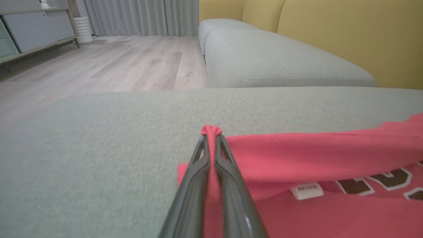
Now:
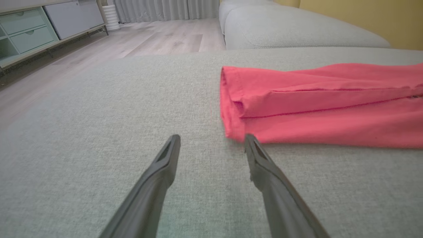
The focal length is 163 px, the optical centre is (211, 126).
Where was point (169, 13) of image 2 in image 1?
[147, 28]
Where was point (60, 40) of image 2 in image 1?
[20, 53]
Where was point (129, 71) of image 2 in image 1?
[78, 131]
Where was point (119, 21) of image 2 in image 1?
[93, 34]
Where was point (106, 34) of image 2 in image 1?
[77, 47]
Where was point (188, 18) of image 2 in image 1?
[167, 34]
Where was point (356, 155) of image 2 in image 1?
out of view
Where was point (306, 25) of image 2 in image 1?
[292, 55]
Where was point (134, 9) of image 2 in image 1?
[110, 22]
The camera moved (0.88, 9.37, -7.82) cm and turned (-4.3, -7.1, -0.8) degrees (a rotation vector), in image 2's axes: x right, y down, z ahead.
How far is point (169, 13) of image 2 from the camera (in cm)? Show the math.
Match in image 1: (147, 28)
Lens distortion: small
Without the rotation = (147, 28) rotated by (4.3, 7.1, 0.8) degrees = (168, 14)
Parallax in x = 168 - 169 = -1 px, too small to triangulate
Depth ~ 309.6 cm
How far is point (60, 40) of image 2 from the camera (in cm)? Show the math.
Match in image 1: (20, 53)
Lens distortion: too large to triangulate
Depth ~ 159.7 cm
